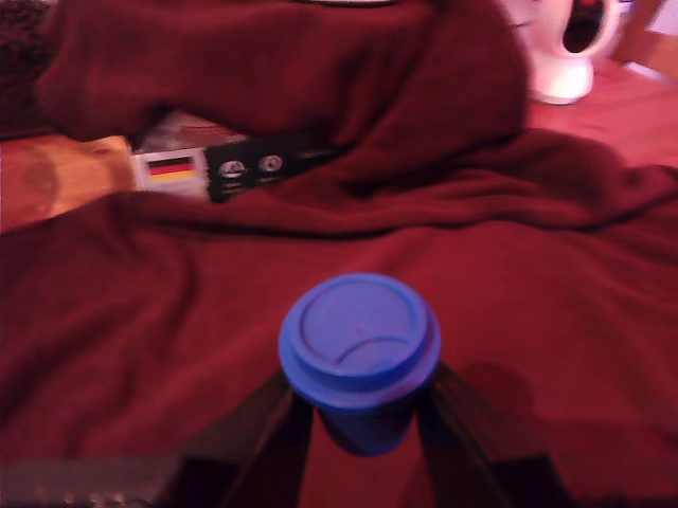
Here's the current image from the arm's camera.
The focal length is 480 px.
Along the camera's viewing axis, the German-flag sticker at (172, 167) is 29.4 centimetres out.
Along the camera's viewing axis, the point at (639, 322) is 28.6 centimetres out.
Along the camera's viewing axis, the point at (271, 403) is 9.6 centimetres out.
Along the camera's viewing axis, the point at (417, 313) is 9.5 centimetres out.
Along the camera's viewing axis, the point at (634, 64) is 72.5 centimetres out.
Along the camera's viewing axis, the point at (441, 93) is 30.9 centimetres out.
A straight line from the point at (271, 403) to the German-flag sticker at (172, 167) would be 23.3 centimetres long.
